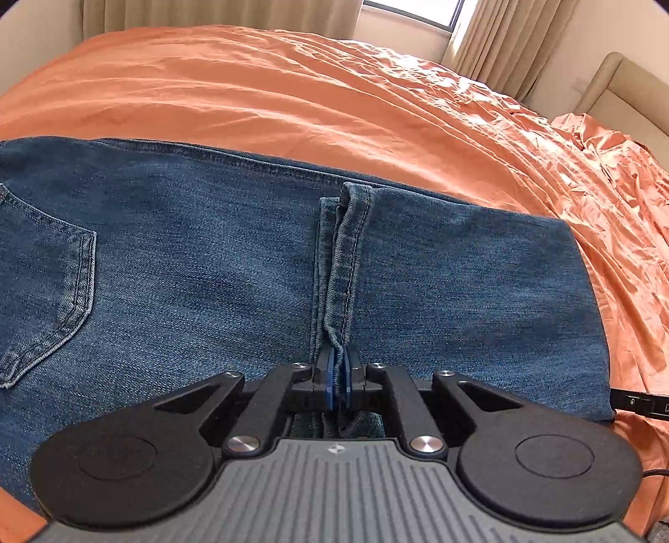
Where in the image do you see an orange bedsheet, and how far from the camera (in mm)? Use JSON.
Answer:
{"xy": [293, 95], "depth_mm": 367}

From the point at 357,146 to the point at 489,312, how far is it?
21.4 centimetres

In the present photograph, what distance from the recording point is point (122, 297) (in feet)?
0.47

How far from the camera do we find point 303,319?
0.554 feet

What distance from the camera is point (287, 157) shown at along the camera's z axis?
273 mm

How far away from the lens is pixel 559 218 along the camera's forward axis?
0.37m

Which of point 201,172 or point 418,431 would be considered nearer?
point 418,431

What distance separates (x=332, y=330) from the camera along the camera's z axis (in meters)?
0.16

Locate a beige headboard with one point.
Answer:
(627, 92)

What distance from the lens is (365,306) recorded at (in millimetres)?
179

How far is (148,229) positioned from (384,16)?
1.73m

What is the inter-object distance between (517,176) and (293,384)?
43.4 centimetres

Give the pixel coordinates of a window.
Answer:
(414, 10)

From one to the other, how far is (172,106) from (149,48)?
0.40 m

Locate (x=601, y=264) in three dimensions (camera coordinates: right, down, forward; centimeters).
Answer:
(37.8, -2.1, 32.2)

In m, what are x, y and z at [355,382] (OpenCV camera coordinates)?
(0.007, 0.037, 0.106)

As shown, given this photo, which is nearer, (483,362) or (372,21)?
(483,362)

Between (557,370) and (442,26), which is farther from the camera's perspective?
(442,26)

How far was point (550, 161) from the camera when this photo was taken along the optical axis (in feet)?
1.57

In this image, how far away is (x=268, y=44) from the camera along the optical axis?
553 millimetres
